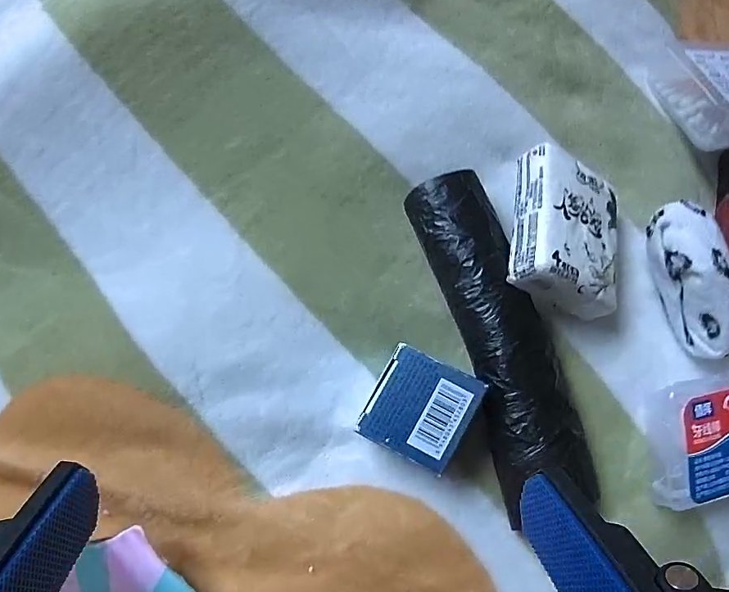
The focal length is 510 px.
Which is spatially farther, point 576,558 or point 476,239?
point 476,239

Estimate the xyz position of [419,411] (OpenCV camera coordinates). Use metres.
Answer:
(0.020, 0.041, 0.178)

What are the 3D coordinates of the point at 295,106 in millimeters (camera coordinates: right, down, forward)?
(-31, -88, 222)

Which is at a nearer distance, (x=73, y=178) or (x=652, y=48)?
(x=73, y=178)

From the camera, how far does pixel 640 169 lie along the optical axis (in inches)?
8.94

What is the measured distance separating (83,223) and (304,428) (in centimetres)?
14.3

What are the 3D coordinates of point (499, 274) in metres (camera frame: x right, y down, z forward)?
(0.053, -0.009, 0.195)

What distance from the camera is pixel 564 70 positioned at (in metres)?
0.23

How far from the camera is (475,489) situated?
0.636 ft

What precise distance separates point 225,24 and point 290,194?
95 mm

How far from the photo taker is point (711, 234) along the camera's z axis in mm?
182

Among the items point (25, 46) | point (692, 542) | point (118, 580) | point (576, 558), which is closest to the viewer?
point (576, 558)

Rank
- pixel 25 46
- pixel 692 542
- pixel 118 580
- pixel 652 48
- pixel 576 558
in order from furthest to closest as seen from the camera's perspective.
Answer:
1. pixel 652 48
2. pixel 25 46
3. pixel 692 542
4. pixel 118 580
5. pixel 576 558

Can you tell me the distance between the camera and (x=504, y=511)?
19.0 centimetres

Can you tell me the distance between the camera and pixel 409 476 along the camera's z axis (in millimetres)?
198

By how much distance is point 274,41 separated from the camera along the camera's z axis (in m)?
0.22

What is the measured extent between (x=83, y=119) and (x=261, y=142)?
93 mm

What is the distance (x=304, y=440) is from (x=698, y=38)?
0.34 meters

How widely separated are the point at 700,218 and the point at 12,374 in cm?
32.8

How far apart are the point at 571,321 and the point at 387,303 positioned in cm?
8.2

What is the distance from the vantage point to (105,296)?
210 millimetres

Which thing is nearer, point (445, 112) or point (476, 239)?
point (476, 239)

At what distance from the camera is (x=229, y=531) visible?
0.19m
